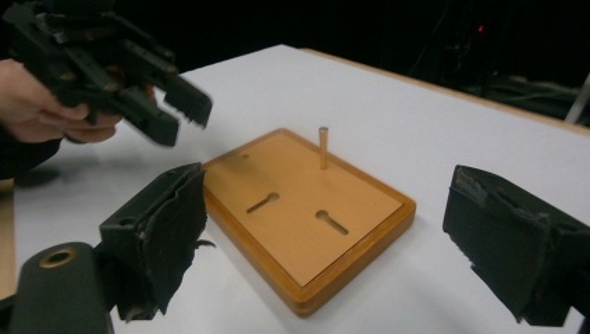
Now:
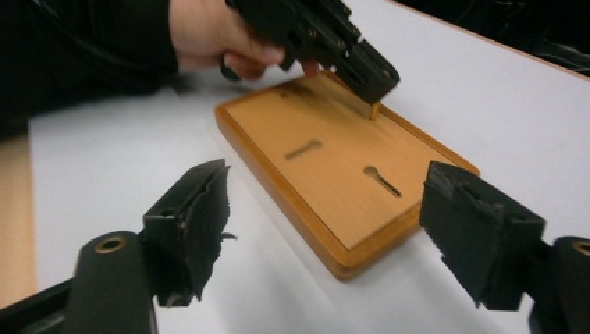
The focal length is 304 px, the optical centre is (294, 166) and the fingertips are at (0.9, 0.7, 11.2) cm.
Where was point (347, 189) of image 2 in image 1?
[301, 233]
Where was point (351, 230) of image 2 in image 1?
[304, 269]
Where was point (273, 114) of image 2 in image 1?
[237, 173]
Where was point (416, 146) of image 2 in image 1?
[362, 188]
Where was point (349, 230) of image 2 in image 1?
[303, 269]
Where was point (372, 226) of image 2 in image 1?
[323, 263]
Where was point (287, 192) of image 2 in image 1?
[247, 241]
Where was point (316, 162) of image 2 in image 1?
[274, 212]
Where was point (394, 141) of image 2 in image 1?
[342, 186]
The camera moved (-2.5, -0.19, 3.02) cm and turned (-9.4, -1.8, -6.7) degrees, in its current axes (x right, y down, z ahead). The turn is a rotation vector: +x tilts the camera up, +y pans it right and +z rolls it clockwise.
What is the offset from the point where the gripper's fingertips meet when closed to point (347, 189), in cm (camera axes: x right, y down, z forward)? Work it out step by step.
Match in image 1: (301, 233)
Lens distortion: small
Corrected for the turn = (301, 233) rotated by (9.4, 1.8, 6.7) degrees = (305, 183)
Shift in x = 305 - 347 = -42 px
Pixels from centre = 305 - 294 = 11 px
Depth = (focal length × move right - pixels from centre × move ahead) / shift = (304 × (-2.5) - 11 × 3.02) / (-42) = (-760 - 33.22) / (-42) = -793.22 / (-42) = 18.9 cm
Right of the camera = (x - centre x) × depth / focal length = (347 - 294) × 18.9 / 304 = 3.3 cm
Down from the camera = (y - centre y) × depth / focal length = (189 - 166) × 18.9 / 304 = 1.4 cm
From the fingertips = (right, down, depth) - fingertips = (3.3, 1.4, 18.9) - (0.9, 0.7, 11.2) = (2.4, 0.7, 7.7) cm
Between the fingers? no
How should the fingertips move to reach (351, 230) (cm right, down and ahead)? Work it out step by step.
Match in image 1: (304, 269)
Lens distortion: small
Corrected for the turn = (304, 269) rotated by (9.4, 1.8, 6.7) degrees = (304, 217)
Shift in x = 304 - 351 = -47 px
Pixels from centre = 304 - 294 = 10 px
Depth = (focal length × move right - pixels from centre × move ahead) / shift = (304 × (-2.5) - 10 × 3.02) / (-47) = (-760 - 30.2) / (-47) = -790.2 / (-47) = 16.8 cm
Right of the camera = (x - centre x) × depth / focal length = (351 - 294) × 16.8 / 304 = 3.1 cm
Down from the camera = (y - centre y) × depth / focal length = (230 - 166) × 16.8 / 304 = 3.5 cm
From the fingertips = (right, down, depth) - fingertips = (3.1, 3.5, 16.8) - (0.9, 0.7, 11.2) = (2.2, 2.8, 5.6) cm
Between the fingers? no
